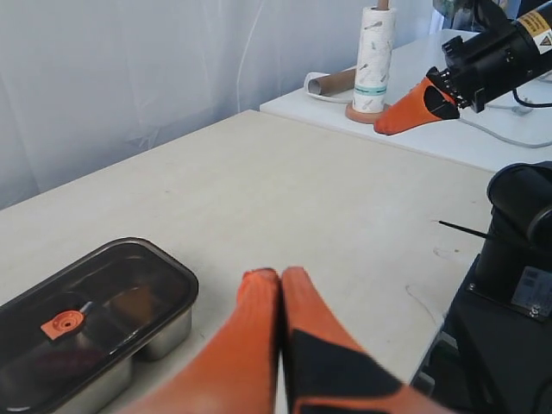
Input: depth of the spot at [381, 48]
Report lengths in mm. A rough figure will do.
Output: 998 millimeters.
Input: Find the distance between the spot at [41, 210] and the camera. Report lengths in mm. A rough figure will do.
Output: 764 millimeters.
Input: How far is the spot at [352, 321] from me, looking through this camera? Report lengths in mm. A rough figure will do.
Output: 534 millimeters.
Input: The spot at [236, 203] — depth? Report lengths in mm. A rough figure will do.
Output: 781 millimeters.
Input: Is distance camera to the spot at [335, 107] smaller than 700 millimeters? (yes/no)
Output: No.
